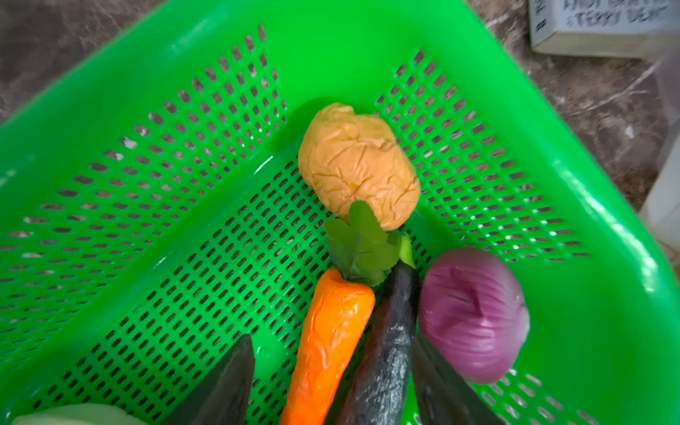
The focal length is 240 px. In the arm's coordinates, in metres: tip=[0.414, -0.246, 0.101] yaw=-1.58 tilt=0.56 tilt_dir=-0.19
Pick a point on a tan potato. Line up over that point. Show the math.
Tan potato: at (355, 165)
Going straight down, the gripper lands at: (319, 310)
Gap right in the image ≈ 0.018 m
Gap up in the image ≈ 0.078 m
Image right, in the arm's axes = (cos(yaw), sin(yaw)) = (cos(-1.58), sin(-1.58)) = (-0.009, -1.000)
Image up, in the arm's axes = (-sin(yaw), cos(yaw)) = (1.000, -0.009)
Move = gap right · image right + gap up · image up = 0.018 · (-0.009, -1.000) + 0.078 · (1.000, -0.009) = (0.078, -0.019) m
Goal = tip + move = (0.414, -0.246) + (0.078, -0.019) = (0.492, -0.265) m
Distance to move = √(0.078² + (-0.019)²) = 0.080 m
Lined up before the move (within 0.02 m)? 0.080 ≥ 0.02, so no
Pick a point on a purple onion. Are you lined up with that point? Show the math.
Purple onion: at (473, 307)
Going straight down, the gripper lands at: (319, 310)
Gap right in the image ≈ 0.082 m
Gap up in the image ≈ 0.005 m
Image right, in the arm's axes = (cos(yaw), sin(yaw)) = (cos(-1.58), sin(-1.58)) = (-0.009, -1.000)
Image up, in the arm's axes = (-sin(yaw), cos(yaw)) = (1.000, -0.009)
Move = gap right · image right + gap up · image up = 0.082 · (-0.009, -1.000) + 0.005 · (1.000, -0.009) = (0.004, -0.082) m
Goal = tip + move = (0.414, -0.246) + (0.004, -0.082) = (0.418, -0.328) m
Distance to move = √(0.004² + (-0.082)²) = 0.082 m
Lined up (within 0.02 m)? 0.082 ≥ 0.02, so no
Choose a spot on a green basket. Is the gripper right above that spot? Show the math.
Green basket: at (164, 241)
Going straight down, the gripper lands at: (319, 310)
Gap right in the image ≈ -0.103 m
Gap up in the image ≈ 0.038 m
Image right, in the arm's axes = (cos(yaw), sin(yaw)) = (cos(-1.58), sin(-1.58)) = (-0.009, -1.000)
Image up, in the arm's axes = (-sin(yaw), cos(yaw)) = (1.000, -0.009)
Move = gap right · image right + gap up · image up = -0.103 · (-0.009, -1.000) + 0.038 · (1.000, -0.009) = (0.039, 0.103) m
Goal = tip + move = (0.414, -0.246) + (0.039, 0.103) = (0.453, -0.143) m
Distance to move = √(0.039² + 0.103²) = 0.110 m
Lined up (within 0.02 m)? 0.110 ≥ 0.02, so no
